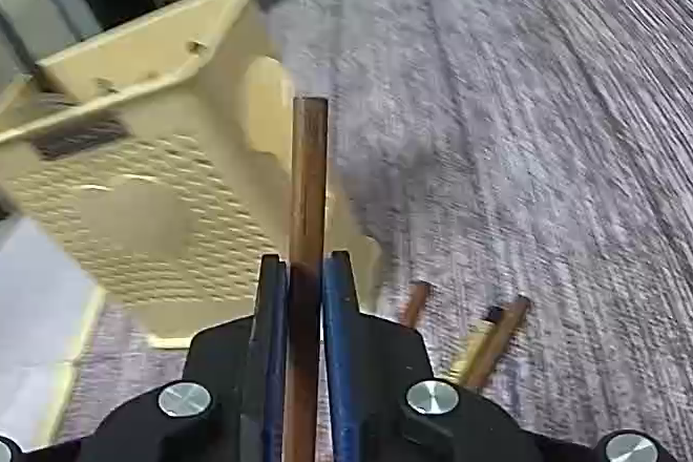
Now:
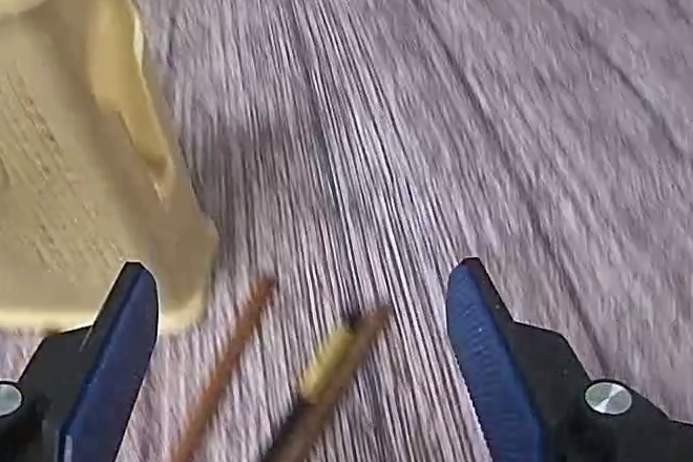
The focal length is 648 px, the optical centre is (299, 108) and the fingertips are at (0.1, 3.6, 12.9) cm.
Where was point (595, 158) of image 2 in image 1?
out of view
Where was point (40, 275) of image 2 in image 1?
[225, 302]
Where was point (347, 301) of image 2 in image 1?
[490, 300]
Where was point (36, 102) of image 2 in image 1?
[206, 157]
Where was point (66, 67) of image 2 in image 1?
[226, 126]
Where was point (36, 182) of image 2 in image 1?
[214, 225]
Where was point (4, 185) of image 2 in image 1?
[188, 229]
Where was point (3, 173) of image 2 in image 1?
[186, 220]
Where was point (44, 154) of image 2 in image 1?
[219, 201]
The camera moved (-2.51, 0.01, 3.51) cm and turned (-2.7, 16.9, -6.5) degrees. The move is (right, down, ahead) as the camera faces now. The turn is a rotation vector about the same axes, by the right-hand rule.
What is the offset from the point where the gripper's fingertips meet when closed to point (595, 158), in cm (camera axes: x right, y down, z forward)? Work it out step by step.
In image 1: out of view, so can't triangulate
Depth ≈ 27.7 cm
Right of the camera ≈ 13.7 cm
Down from the camera ≈ 2.3 cm
From the fingertips = (right, down, depth) - fingertips = (13.7, 2.3, 27.7) - (0.1, 3.6, 12.9) = (13.6, -1.3, 14.8) cm
If I closed now, would that point be between the fingertips? no
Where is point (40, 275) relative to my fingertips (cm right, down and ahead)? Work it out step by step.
In image 1: (225, 302)
Lens distortion: too large to triangulate
Depth ≈ 23.7 cm
Right of the camera ≈ -10.3 cm
Down from the camera ≈ 6.7 cm
From the fingertips = (right, down, depth) - fingertips = (-10.3, 6.7, 23.7) - (0.1, 3.6, 12.9) = (-10.4, 3.1, 10.8) cm
If I closed now, would that point be between the fingertips? no
